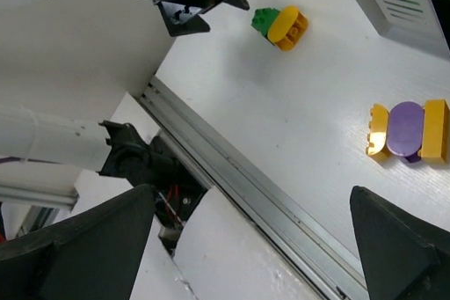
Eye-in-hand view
1. Hey, quick question: would the purple lego at pixel <406, 124> be too wide for the gripper if the fingers open to 5.8 cm? Write 1 for yes and 0 for no.
0
2. To place the purple lego at pixel <406, 124> at the horizontal centre of the image, should we move it left or right?
left
3. Is the yellow brick at pixel <437, 112> less than 6 cm wide? Write 1 for yes and 0 for no.
1
4. Right or left: which way would the yellow brick at pixel <437, 112> need to move to be horizontally centred in the frame?
left
